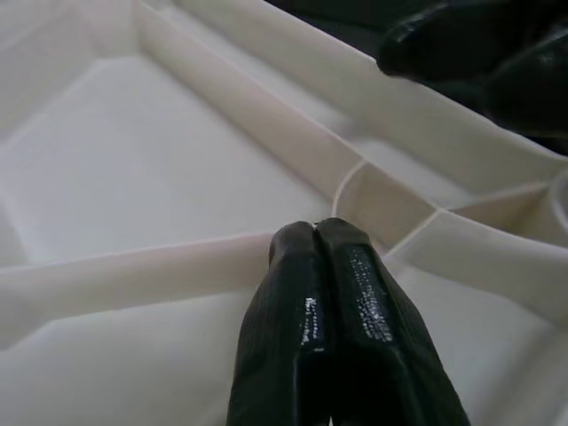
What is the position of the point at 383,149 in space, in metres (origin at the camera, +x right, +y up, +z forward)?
(0.043, 0.027, 0.158)

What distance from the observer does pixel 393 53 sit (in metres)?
0.14

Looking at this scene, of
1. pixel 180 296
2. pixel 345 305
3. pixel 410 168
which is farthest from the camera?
pixel 410 168

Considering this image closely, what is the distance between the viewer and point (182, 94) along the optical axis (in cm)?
18.5

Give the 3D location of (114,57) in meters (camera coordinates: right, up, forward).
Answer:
(-0.090, 0.081, 0.191)

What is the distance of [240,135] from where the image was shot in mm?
163

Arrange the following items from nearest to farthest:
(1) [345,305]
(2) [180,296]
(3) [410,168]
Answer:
(1) [345,305], (2) [180,296], (3) [410,168]

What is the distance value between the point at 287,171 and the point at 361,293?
0.10 metres

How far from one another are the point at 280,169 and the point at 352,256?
0.09 metres

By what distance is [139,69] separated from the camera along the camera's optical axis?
7.87 inches

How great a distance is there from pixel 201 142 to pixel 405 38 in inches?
3.71

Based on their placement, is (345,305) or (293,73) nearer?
(345,305)

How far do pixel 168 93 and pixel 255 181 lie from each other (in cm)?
7.5

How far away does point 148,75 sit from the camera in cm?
19.8

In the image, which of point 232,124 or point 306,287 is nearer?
point 306,287

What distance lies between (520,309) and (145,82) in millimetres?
198

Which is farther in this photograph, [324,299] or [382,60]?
[382,60]

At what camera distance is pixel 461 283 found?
12.0cm

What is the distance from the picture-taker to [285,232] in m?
0.09

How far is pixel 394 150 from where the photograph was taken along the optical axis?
0.16 m

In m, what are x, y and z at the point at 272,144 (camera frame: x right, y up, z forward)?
(-0.005, 0.028, 0.155)

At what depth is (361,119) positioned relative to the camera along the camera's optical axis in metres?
0.16
